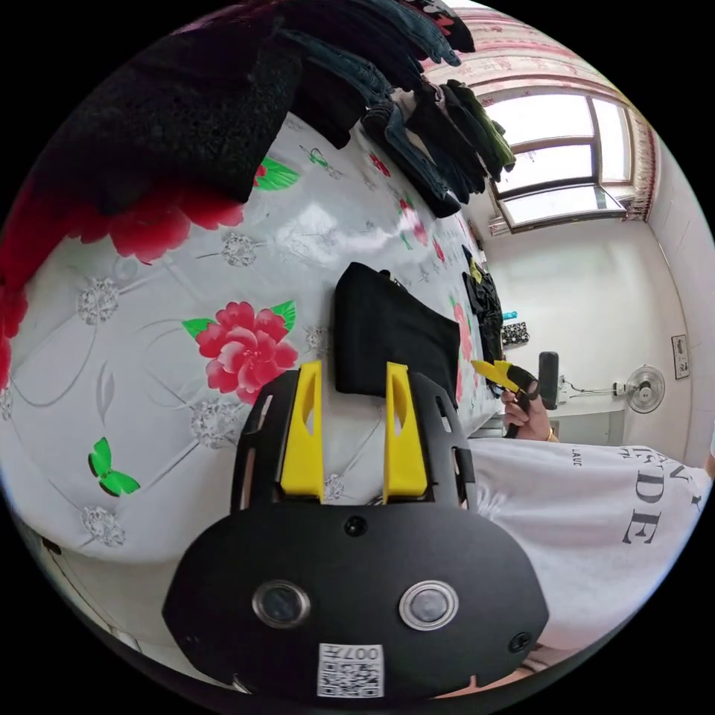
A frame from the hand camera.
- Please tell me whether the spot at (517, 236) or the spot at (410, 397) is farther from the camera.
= spot at (517, 236)
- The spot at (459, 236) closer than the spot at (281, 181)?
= No.
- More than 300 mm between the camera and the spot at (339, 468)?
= No.
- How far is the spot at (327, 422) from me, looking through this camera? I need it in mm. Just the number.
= 209
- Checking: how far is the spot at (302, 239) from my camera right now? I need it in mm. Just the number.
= 214
